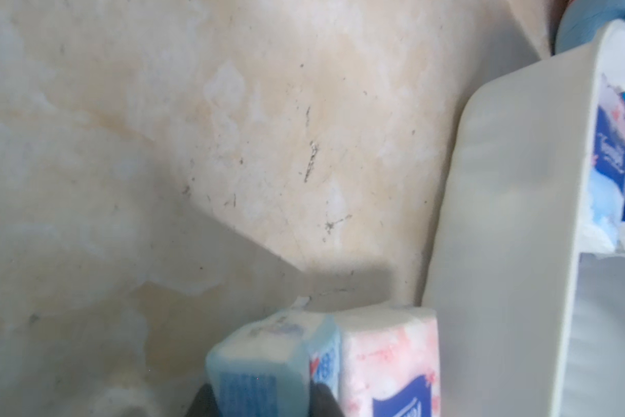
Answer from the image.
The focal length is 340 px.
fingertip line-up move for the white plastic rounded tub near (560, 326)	98 mm to the right; 2 mm up
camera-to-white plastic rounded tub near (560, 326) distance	116 mm
